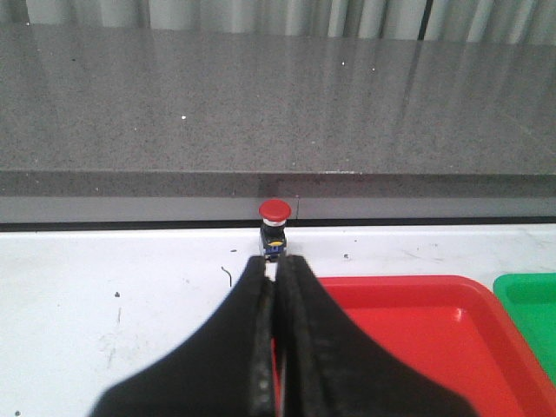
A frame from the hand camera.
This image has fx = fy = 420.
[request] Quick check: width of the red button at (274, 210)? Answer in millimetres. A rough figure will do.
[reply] About 38 mm.
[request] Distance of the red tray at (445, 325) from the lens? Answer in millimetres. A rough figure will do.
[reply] About 472 mm.
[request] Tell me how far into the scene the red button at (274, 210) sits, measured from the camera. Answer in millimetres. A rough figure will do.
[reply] About 509 mm.
